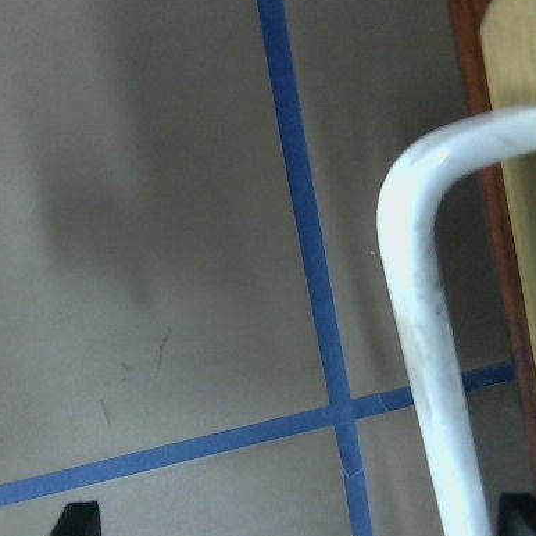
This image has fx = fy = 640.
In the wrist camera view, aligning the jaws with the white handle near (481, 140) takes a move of 41 millimetres right and 90 millimetres up.
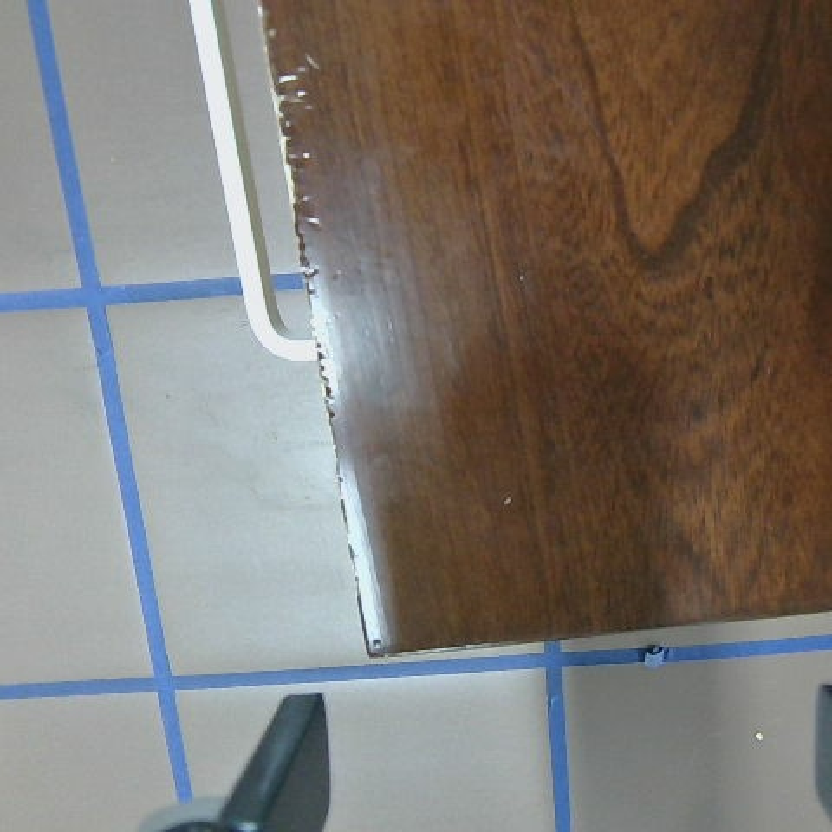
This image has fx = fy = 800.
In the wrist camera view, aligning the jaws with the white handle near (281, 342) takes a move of 93 millimetres left and 70 millimetres up.
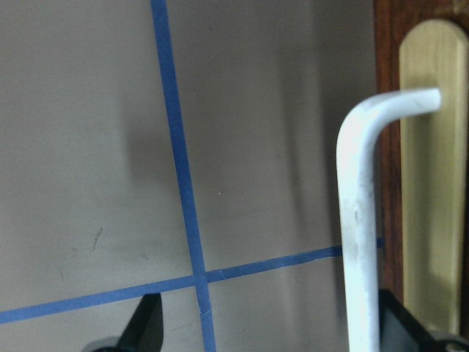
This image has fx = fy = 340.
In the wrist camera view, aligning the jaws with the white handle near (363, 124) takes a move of 39 millimetres right and 81 millimetres up.
